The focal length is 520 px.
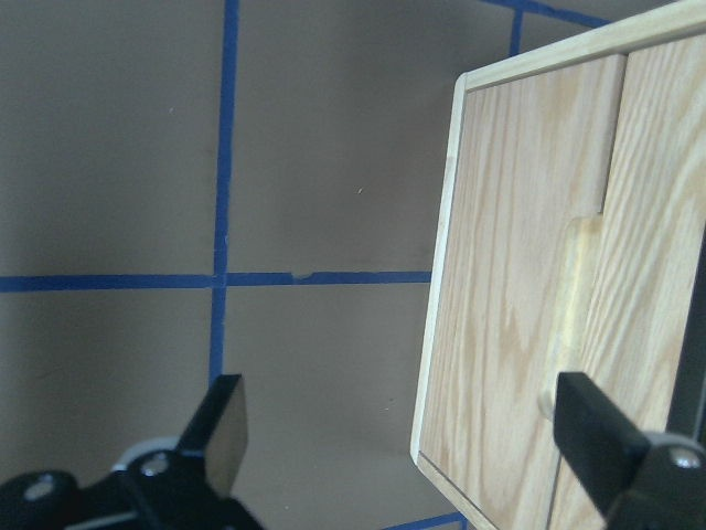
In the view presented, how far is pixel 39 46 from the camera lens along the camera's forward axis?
31.0 cm

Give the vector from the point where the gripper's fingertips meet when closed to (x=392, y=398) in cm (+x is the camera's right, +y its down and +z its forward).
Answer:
(1.5, 7.8, 28.8)

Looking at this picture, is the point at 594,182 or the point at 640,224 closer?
the point at 640,224

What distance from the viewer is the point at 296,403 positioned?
0.413 m

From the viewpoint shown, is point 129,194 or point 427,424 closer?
point 129,194

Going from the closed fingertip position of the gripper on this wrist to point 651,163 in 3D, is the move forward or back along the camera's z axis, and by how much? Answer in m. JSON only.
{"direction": "forward", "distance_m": 0.101}

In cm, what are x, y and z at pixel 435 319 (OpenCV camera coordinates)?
(6.2, 4.8, 43.6)

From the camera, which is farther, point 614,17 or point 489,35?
point 614,17

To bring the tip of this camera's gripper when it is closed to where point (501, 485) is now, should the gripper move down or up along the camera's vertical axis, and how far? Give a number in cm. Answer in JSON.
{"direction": "down", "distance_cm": 11.3}

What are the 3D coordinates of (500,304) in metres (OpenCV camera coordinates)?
(0.097, 0.029, 0.361)

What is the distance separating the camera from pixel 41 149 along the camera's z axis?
319 mm

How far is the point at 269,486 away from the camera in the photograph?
41.5 centimetres

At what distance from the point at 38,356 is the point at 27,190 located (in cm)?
10.7

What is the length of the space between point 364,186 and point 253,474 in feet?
0.800

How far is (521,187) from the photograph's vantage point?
345mm

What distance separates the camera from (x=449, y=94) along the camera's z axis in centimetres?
42.1

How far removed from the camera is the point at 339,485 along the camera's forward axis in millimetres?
441

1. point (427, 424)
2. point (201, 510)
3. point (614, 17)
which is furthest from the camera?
point (614, 17)

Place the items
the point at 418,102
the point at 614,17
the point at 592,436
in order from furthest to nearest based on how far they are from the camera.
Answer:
the point at 614,17
the point at 418,102
the point at 592,436

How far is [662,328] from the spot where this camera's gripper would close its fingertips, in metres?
0.164

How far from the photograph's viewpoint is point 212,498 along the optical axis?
0.276 feet

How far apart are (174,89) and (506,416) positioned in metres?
0.313

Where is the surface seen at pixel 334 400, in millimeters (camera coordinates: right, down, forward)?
(-23, 113, 425)

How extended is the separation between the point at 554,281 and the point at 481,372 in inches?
3.81

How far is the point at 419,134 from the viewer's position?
16.40 inches

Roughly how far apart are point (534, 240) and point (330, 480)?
26.3 cm

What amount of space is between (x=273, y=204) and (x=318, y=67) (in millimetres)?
105
